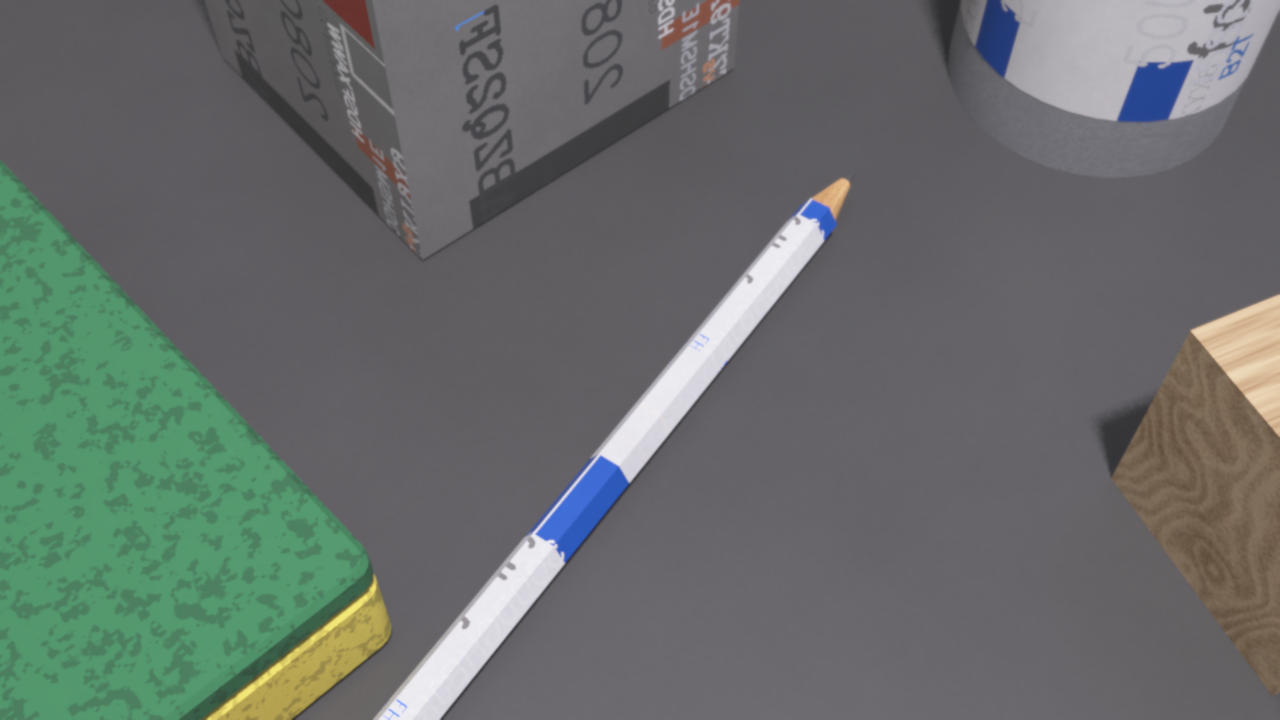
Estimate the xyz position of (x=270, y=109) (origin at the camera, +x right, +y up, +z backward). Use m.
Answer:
(-0.073, 0.050, -0.281)

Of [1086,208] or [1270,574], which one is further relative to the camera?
[1086,208]

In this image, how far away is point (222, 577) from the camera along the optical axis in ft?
0.638

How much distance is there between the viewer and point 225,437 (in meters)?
0.208

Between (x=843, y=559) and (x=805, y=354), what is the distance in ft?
0.131

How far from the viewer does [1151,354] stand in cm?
24.7

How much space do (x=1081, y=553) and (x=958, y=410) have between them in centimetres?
3.1

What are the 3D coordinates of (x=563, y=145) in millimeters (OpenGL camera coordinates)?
(-14, 40, -265)

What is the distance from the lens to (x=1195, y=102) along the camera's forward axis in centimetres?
25.7

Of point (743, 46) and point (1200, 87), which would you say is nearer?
point (1200, 87)

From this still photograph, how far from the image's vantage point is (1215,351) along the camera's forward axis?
0.197 m

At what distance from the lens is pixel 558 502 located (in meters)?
0.222

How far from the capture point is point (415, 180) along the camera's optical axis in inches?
9.54

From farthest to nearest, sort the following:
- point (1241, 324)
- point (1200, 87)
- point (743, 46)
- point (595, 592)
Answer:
point (743, 46) → point (1200, 87) → point (595, 592) → point (1241, 324)

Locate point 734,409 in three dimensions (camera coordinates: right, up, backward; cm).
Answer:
(1.6, -0.8, -24.1)

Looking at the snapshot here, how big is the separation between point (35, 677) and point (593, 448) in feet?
0.299

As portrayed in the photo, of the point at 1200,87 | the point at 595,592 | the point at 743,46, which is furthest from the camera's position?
the point at 743,46

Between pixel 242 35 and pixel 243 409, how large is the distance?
76 mm

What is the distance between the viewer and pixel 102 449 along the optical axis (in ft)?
0.677

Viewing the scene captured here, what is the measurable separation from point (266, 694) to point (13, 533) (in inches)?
1.65

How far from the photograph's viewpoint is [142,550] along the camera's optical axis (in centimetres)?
19.7

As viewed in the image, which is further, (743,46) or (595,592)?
(743,46)
